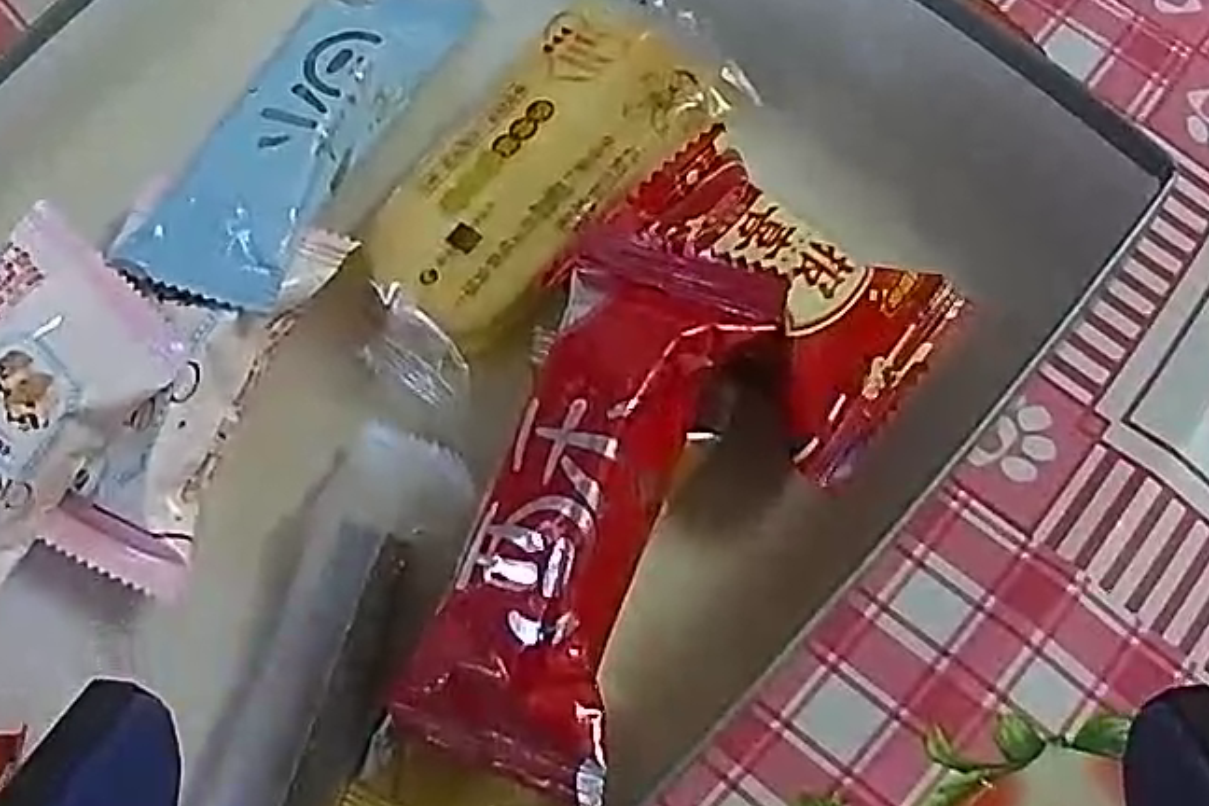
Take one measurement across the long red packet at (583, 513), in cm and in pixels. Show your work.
True span ≈ 8.7 cm
Opposite edges: (487, 770), (680, 256)
Span in the image = √((680 - 487)² + (770 - 256)²) = 549 px
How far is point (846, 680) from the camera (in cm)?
19.2
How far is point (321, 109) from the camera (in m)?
0.220
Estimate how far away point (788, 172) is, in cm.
22.8
